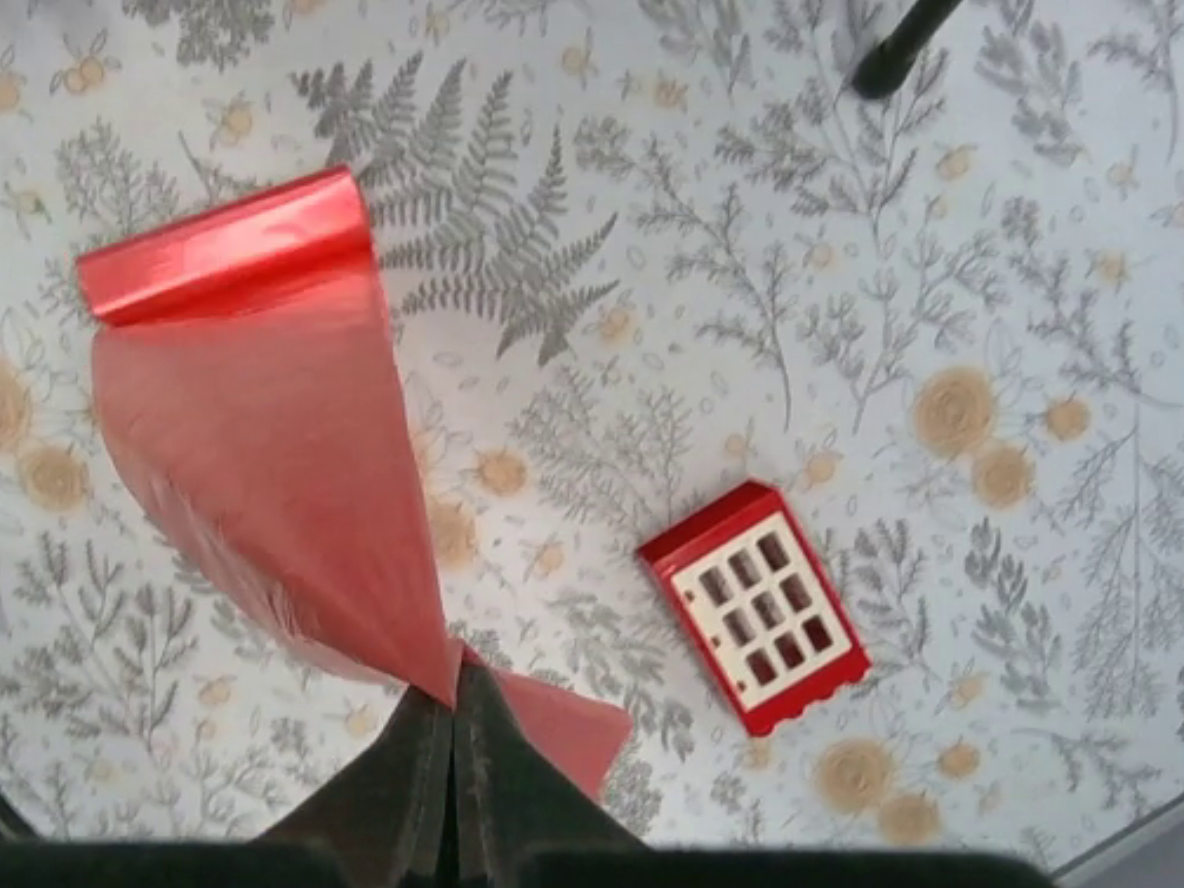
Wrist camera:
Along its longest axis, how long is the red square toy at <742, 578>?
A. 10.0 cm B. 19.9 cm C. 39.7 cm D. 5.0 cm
A
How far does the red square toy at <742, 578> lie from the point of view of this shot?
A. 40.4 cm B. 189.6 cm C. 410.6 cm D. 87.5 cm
A
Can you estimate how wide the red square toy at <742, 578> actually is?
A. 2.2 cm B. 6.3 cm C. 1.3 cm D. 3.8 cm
B
